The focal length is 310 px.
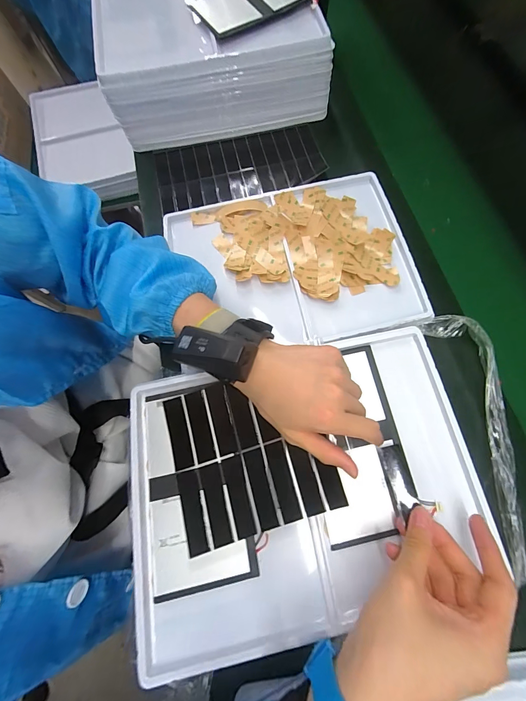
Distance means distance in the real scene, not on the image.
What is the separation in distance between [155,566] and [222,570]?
60mm

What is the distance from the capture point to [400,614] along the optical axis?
0.219m

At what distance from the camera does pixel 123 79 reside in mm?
392

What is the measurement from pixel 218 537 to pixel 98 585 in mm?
154

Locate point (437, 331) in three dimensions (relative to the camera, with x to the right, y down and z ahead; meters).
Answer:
(0.213, -0.026, 0.352)

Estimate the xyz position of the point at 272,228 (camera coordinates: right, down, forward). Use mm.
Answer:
(15, -170, 397)

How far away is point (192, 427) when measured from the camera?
332mm

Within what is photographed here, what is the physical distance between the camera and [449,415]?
303mm

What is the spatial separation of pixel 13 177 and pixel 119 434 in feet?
1.048

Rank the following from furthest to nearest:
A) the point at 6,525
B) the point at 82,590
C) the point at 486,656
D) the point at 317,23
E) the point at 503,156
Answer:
1. the point at 503,156
2. the point at 317,23
3. the point at 82,590
4. the point at 6,525
5. the point at 486,656

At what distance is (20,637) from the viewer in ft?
0.868

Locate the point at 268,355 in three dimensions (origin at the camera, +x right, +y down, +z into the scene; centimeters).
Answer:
(0.8, 0.1, 28.8)

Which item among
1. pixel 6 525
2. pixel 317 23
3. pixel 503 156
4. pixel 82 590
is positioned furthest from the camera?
pixel 503 156

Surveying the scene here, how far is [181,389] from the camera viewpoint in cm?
34.1

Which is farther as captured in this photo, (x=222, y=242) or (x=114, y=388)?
(x=114, y=388)

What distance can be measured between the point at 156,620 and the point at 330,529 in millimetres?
164

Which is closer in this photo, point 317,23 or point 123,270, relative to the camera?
point 123,270

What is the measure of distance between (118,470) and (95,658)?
90.4 centimetres

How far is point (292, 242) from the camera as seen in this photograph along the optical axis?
39.5 centimetres

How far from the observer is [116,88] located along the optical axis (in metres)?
0.401

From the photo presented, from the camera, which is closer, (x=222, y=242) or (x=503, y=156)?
(x=222, y=242)

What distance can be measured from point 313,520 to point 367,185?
431 millimetres

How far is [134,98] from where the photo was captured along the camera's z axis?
1.344 feet
